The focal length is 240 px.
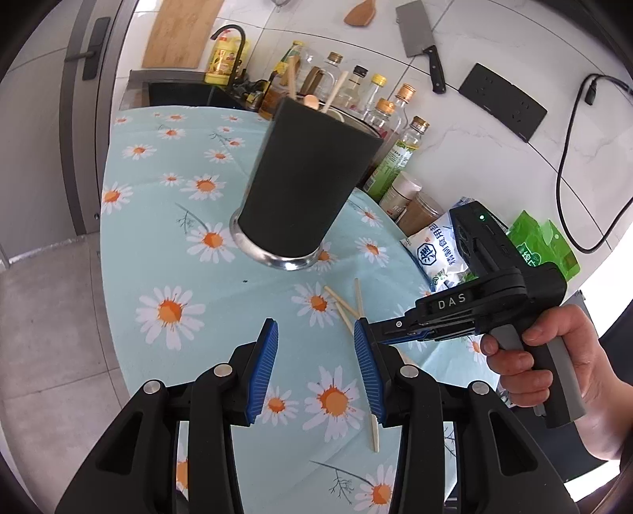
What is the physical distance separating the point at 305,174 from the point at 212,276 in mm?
128

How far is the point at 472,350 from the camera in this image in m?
0.319

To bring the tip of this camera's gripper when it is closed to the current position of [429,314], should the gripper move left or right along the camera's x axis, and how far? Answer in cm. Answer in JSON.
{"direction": "right", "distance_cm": 7.8}

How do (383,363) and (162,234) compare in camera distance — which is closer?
(383,363)

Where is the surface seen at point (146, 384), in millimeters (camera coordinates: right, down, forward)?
(-60, 42, 63)

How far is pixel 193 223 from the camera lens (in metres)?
0.251

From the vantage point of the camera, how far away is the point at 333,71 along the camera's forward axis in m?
0.465

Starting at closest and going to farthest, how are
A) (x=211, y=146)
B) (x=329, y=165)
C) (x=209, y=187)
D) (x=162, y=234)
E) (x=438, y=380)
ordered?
(x=329, y=165) → (x=162, y=234) → (x=438, y=380) → (x=209, y=187) → (x=211, y=146)

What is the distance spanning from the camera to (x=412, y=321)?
0.179 meters

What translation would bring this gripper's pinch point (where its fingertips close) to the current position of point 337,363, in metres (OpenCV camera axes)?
(0.018, 0.059, 0.086)

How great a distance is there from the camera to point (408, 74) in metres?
0.399

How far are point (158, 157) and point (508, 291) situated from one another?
0.455 metres

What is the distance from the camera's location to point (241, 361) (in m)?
0.086

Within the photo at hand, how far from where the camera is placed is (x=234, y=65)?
68.0cm

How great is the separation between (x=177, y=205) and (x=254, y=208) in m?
0.113

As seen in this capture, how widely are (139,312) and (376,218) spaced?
414 mm

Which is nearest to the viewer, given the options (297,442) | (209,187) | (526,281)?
(526,281)

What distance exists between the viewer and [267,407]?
164mm

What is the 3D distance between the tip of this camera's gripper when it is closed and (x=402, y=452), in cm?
8.7

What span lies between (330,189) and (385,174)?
0.983 ft

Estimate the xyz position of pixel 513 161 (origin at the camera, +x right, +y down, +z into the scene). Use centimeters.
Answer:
(35.8, -18.9, 31.0)

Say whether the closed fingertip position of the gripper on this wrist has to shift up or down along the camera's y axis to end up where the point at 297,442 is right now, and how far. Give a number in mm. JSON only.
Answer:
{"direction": "down", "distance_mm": 103}

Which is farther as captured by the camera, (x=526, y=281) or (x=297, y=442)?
(x=297, y=442)

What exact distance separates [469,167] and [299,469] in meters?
0.522

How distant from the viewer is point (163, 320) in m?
0.170

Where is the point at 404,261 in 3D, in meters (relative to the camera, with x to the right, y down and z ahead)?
(0.146, -0.004, 0.393)

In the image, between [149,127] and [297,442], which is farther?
[149,127]
